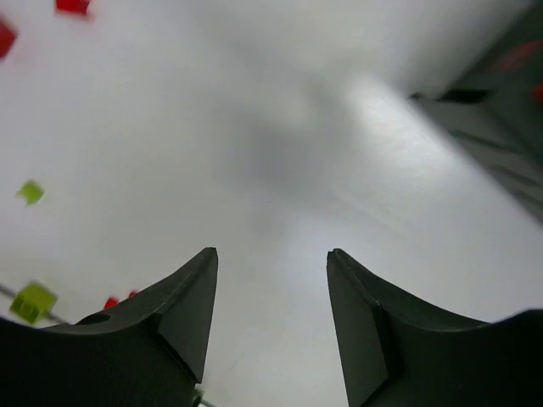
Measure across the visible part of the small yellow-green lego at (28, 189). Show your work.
Physical size: about 2.0 cm
Opposite edges: (23, 185), (39, 199)
Apparent size = sqrt((39 - 23)^2 + (199 - 185)^2) = 21 px
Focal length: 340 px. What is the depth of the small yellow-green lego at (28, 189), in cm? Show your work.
Distance = focal length * physical size / apparent size = 340 * 2.0 / 21 = 32.4 cm
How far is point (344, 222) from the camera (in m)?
0.294
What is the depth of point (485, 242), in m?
0.282
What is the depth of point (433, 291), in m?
0.304
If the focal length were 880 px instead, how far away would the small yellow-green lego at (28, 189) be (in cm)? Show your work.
Distance = focal length * physical size / apparent size = 880 * 2.0 / 21 = 83.8 cm
